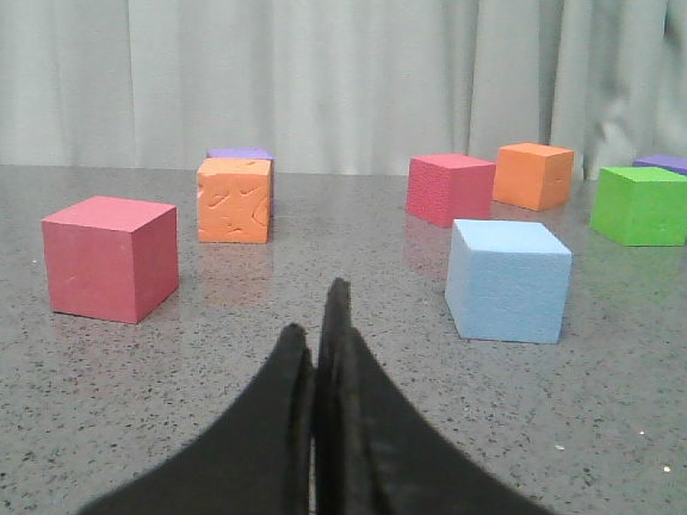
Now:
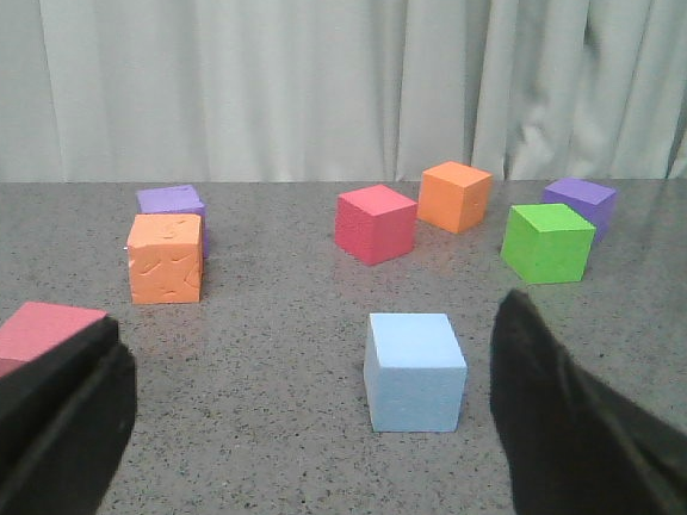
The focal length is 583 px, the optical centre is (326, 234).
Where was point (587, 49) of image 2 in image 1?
[668, 41]
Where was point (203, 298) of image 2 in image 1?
[270, 241]
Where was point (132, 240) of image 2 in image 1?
[203, 170]
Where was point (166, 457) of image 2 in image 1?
[230, 343]
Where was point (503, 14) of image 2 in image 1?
[579, 2]
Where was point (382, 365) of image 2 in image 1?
[472, 249]
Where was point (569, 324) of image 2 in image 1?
[678, 274]
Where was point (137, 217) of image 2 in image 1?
[208, 160]
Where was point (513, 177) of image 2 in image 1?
[593, 176]
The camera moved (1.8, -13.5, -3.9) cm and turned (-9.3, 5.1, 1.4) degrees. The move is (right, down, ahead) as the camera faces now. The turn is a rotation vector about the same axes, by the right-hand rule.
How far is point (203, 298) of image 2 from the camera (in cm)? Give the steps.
Match in image 1: (270, 241)
Lens distortion: small
Without the rotation = (270, 241) rotated by (9.3, -5.1, -1.4) degrees = (215, 147)
Parallax in y = 147 - 298 = -151 px
Pixels from centre = 147 - 234 = -87 px
Depth = (focal length × move down - pixels from centre × move ahead) / parallax = (583 × (-13.5) - (-87) × (-3.9)) / (-151) = (-7870.5 - 339.3) / (-151) = -8209.8 / (-151) = 54.4 cm
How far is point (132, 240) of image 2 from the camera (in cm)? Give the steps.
Match in image 1: (203, 170)
Lens distortion: small
Without the rotation = (203, 170) rotated by (9.3, -5.1, -1.4) degrees = (140, 73)
Parallax in y = 73 - 240 = -167 px
Pixels from centre = 73 - 234 = -161 px
Depth = (focal length × move down - pixels from centre × move ahead) / parallax = (583 × (-13.5) - (-161) × (-3.9)) / (-167) = (-7870.5 - 627.9) / (-167) = -8498.4 / (-167) = 50.9 cm
